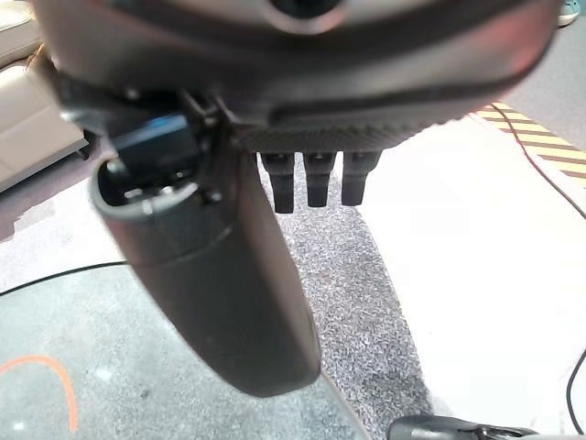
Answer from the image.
**Question:** Compute the norm of the vector from the surface at (276, 301) to the surface at (200, 357). [cm]
**Answer:** 2.2 cm

**Question:** What's nearer the camera in this picture, the surface at (374, 377) or the surface at (361, 269)?
**Answer:** The surface at (374, 377)

**Question:** am i right that the surface at (280, 358) is further from camera than the surface at (283, 86)
**Answer:** Yes

**Question:** How much farther away does the surface at (363, 355) sit than the surface at (200, 357), in cm?
**Answer:** 43.4 cm

